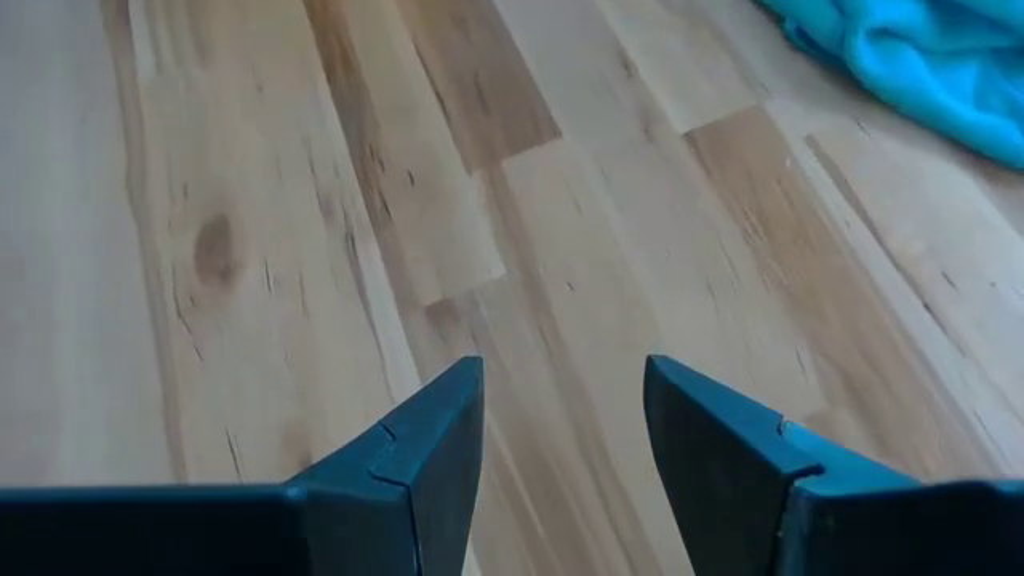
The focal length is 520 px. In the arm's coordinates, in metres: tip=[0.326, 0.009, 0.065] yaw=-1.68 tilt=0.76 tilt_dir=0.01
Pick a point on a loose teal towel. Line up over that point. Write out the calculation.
Loose teal towel: at (938, 64)
Where the gripper would land: (578, 424)
Offset right in the image ≈ 0.152 m
Offset up in the image ≈ 0.138 m
Image right, in the arm's axes = (cos(yaw), sin(yaw)) = (cos(-1.68), sin(-1.68)) = (-0.109, -0.994)
Image up, in the arm's axes = (-sin(yaw), cos(yaw)) = (0.994, -0.109)
Move = offset right * image right + offset up * image up = 0.152 * (-0.109, -0.994) + 0.138 * (0.994, -0.109) = (0.121, -0.166) m
Target = tip + move = (0.326, 0.009) + (0.121, -0.166) = (0.447, -0.157) m
Distance to move = sqrt(0.121^2 + (-0.166)^2) = 0.205 m
Lined up already (within 0.02 m)? 0.205 >= 0.02, so no
